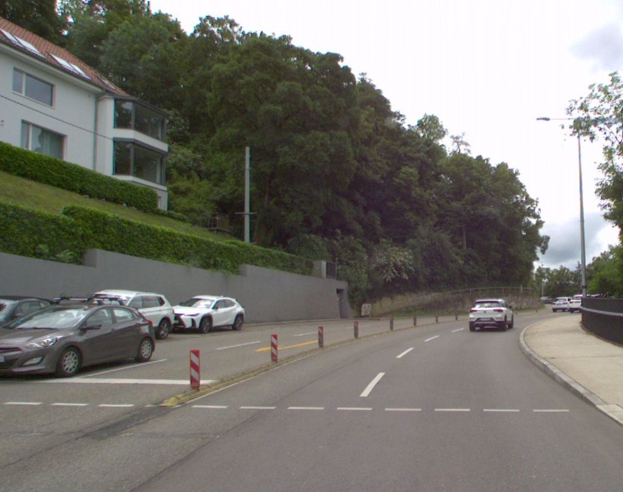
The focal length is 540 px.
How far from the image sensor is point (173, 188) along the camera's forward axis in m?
48.9

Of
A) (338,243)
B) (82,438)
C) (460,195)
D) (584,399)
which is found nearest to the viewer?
(82,438)

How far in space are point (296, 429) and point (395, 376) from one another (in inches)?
182

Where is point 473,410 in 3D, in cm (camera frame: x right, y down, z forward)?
(227, 227, 720)

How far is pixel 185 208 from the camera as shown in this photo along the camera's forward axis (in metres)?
45.4

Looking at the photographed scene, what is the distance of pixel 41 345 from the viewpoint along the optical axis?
11.8 meters

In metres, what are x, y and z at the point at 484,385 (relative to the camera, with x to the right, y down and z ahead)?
(3.13, 2.48, 9.27)

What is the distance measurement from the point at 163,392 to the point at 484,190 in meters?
53.7

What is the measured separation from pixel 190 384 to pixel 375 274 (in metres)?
34.8

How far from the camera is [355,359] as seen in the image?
46.1 ft

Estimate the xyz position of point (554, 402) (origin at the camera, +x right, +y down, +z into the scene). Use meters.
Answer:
(3.61, 2.29, 7.38)

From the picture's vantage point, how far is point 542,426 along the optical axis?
235 inches

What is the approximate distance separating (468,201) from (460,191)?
3.11m

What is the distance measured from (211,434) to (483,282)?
56.6 meters

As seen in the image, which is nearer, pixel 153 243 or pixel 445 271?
pixel 153 243

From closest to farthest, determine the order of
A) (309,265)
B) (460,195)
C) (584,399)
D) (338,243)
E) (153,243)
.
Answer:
1. (584,399)
2. (153,243)
3. (309,265)
4. (338,243)
5. (460,195)

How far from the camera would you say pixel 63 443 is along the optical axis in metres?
6.36

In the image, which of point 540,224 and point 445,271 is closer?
point 445,271

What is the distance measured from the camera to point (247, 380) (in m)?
10.8

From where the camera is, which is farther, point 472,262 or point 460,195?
point 460,195

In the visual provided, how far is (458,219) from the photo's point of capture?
5658cm

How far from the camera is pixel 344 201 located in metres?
45.2

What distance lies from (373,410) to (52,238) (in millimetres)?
17086
